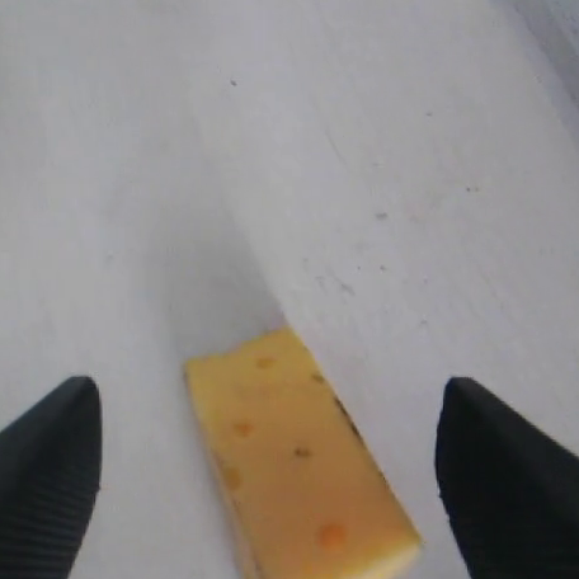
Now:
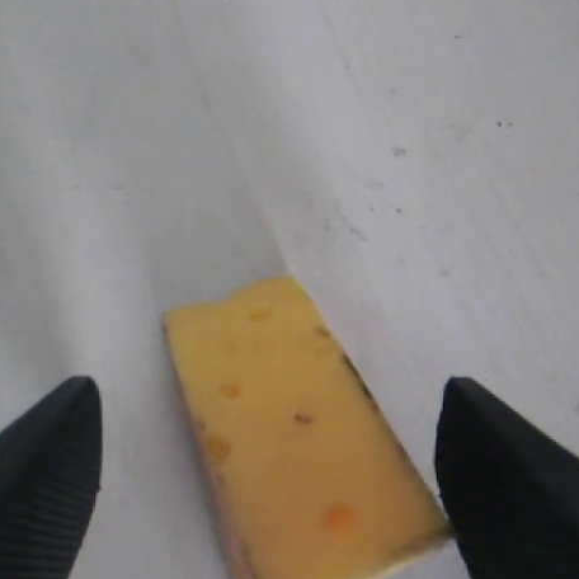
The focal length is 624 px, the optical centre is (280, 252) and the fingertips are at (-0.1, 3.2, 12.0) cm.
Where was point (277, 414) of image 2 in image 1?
[280, 449]
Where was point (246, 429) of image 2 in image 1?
[253, 459]
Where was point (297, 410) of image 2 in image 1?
[297, 446]
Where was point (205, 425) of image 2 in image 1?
[220, 459]
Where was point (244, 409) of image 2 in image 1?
[253, 445]
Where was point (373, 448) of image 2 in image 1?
[360, 477]
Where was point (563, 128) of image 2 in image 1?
[526, 191]
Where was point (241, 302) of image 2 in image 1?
[250, 353]
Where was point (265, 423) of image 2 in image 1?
[267, 453]
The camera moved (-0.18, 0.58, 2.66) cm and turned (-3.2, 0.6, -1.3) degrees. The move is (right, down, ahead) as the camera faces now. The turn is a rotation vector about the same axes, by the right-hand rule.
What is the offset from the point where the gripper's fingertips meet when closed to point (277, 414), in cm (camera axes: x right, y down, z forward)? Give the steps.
Same point in image 1: (280, 449)
Lens distortion: small
Corrected for the turn = (280, 449) rotated by (3.2, -0.6, 1.3) degrees = (270, 411)
Disparity in x = 270 − 277 = -7 px, too small to triangulate
Depth ≈ 10.8 cm
Right of the camera = (x − centre x) × depth / focal length = (277 − 280) × 10.8 / 624 = -0.1 cm
Down from the camera = (y − centre y) × depth / focal length = (414 − 252) × 10.8 / 624 = 2.8 cm
From the fingertips = (right, down, depth) − fingertips = (-0.1, 2.8, 10.8) − (-0.1, 3.2, 12.0) = (0.0, -0.4, -1.2) cm
Between the fingers? yes
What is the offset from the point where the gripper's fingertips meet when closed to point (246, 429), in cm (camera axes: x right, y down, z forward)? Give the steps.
Same point in image 1: (253, 459)
Lens distortion: small
Corrected for the turn = (253, 459) rotated by (3.2, -0.6, 1.3) degrees = (243, 420)
Disparity in y = 420 − 429 = -9 px, too small to triangulate
Depth ≈ 10.7 cm
Right of the camera = (x − centre x) × depth / focal length = (246 − 280) × 10.7 / 624 = -0.6 cm
Down from the camera = (y − centre y) × depth / focal length = (429 − 252) × 10.7 / 624 = 3.0 cm
From the fingertips = (right, down, depth) − fingertips = (-0.6, 3.0, 10.7) − (-0.1, 3.2, 12.0) = (-0.5, -0.2, -1.3) cm
Between the fingers? yes
